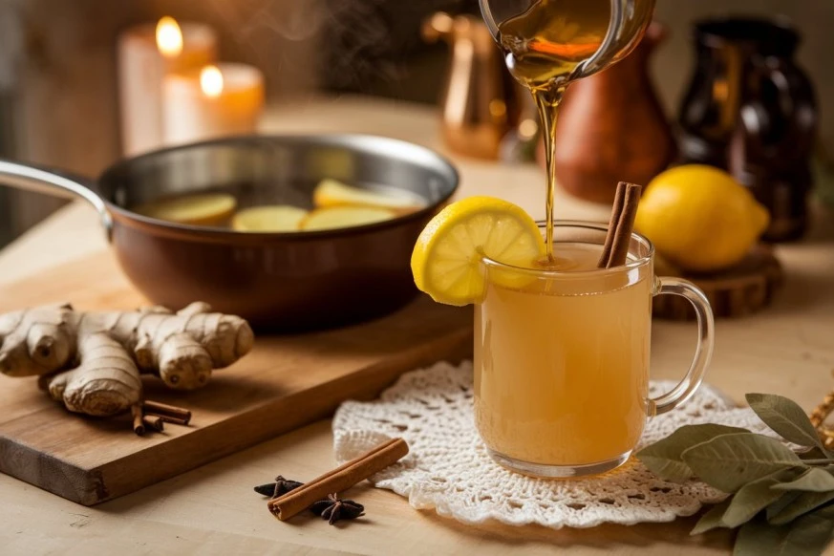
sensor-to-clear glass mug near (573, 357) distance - 75cm
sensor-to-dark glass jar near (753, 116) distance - 104cm
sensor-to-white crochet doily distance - 76cm
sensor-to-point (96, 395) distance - 79cm
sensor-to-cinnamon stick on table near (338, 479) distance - 76cm
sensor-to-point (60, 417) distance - 80cm
